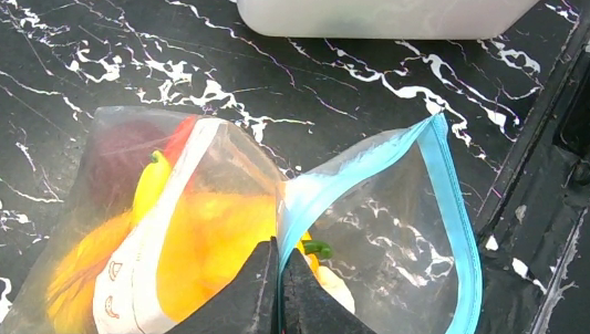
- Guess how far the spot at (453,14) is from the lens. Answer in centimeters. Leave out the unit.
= 39.8
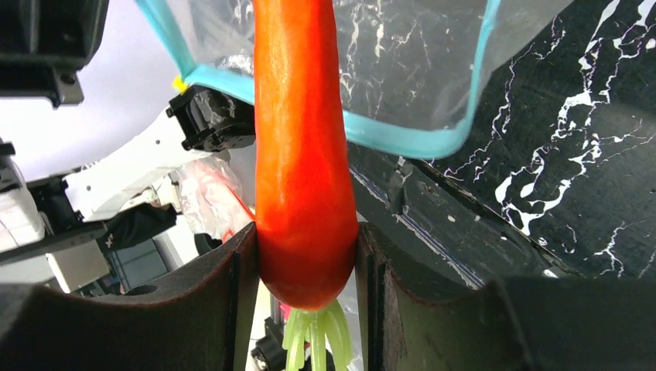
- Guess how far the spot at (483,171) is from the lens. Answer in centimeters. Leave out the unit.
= 27.1
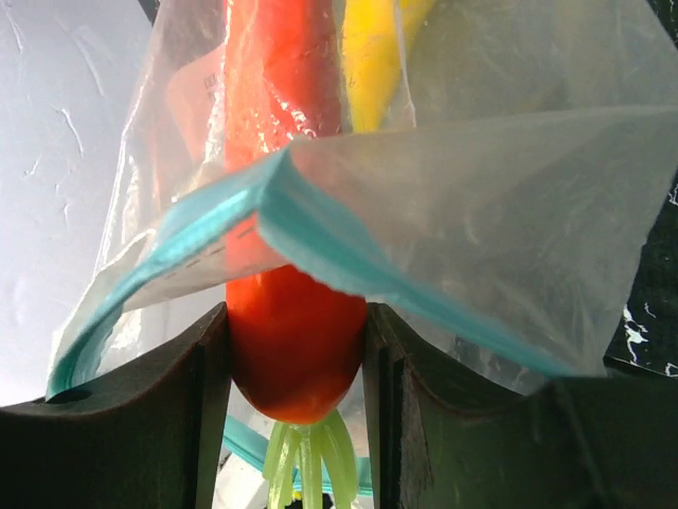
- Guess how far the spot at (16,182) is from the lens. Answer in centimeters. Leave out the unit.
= 53.7
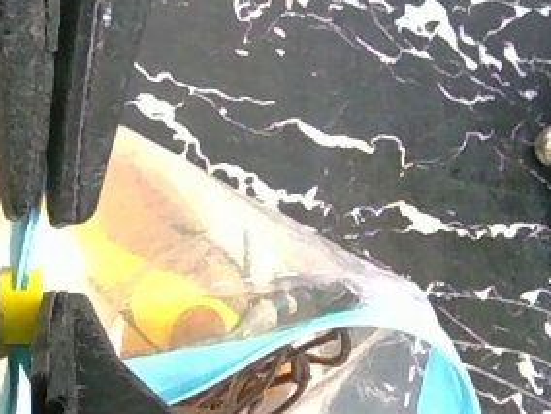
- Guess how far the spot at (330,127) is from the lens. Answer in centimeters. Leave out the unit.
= 47.1
